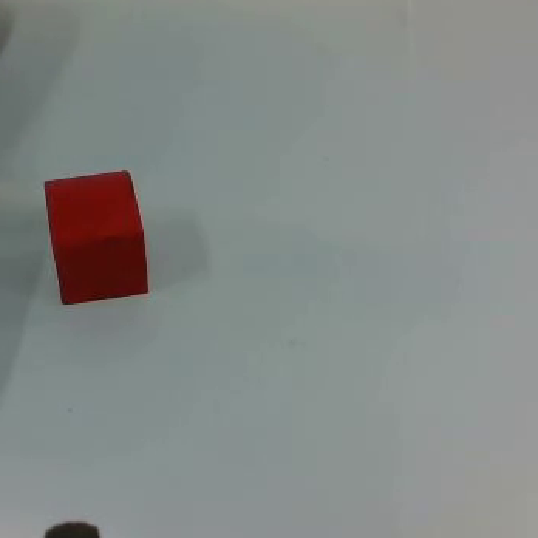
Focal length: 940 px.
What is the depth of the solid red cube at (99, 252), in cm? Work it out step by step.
True size ≈ 6.5 cm
Opposite edges: (89, 177), (105, 296)
Size in the image = √((105 − 89)² + (296 − 177)²) = 120 px
Distance from the camera = focal length × true size ÷ size in the image = 940 × 6.5 ÷ 120 = 50.9 cm
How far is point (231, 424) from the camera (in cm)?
45.9
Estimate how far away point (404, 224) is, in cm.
54.1
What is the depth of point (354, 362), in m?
0.48
